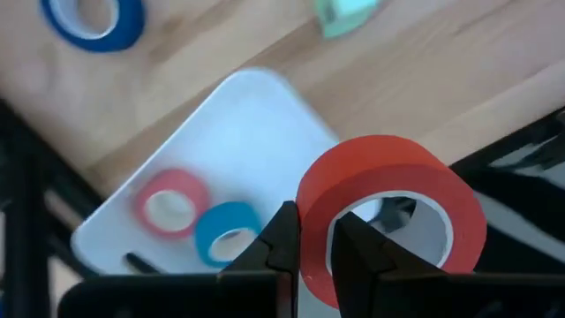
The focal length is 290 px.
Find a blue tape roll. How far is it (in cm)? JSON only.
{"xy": [228, 226], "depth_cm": 25.9}
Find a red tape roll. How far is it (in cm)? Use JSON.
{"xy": [171, 202], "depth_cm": 26.2}
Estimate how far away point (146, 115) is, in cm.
26.1
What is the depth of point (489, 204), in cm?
29.6
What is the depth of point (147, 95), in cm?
25.3
